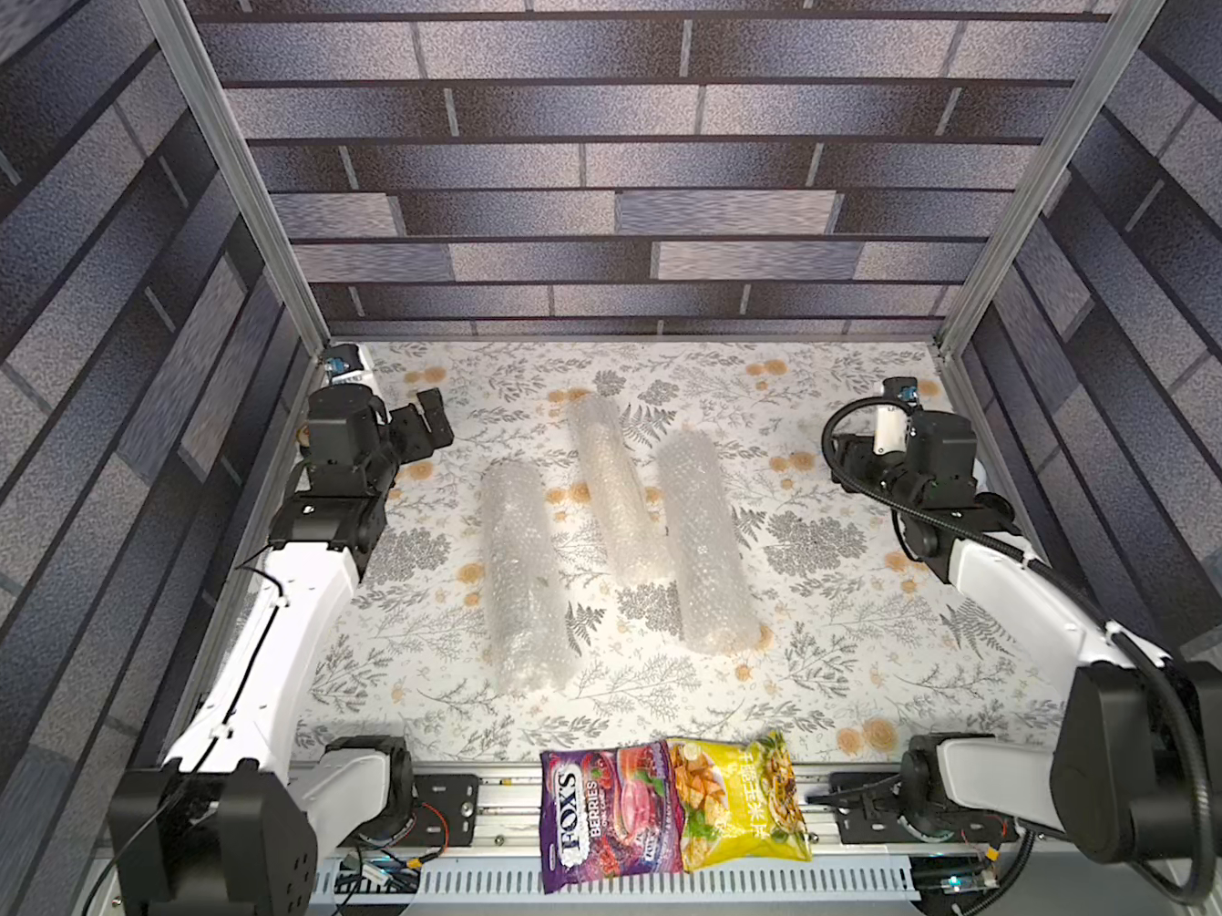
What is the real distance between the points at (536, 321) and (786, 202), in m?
0.49
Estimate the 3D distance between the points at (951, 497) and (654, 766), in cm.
44.9
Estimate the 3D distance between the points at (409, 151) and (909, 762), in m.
1.01
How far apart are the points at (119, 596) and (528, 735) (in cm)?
50.1
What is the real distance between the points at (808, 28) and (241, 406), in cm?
97.7
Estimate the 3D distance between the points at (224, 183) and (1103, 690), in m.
1.16
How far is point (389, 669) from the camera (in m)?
0.86
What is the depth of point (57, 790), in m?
0.68
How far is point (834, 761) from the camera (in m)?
0.79
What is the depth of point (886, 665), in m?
0.86
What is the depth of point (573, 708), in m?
0.83
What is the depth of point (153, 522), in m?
0.82
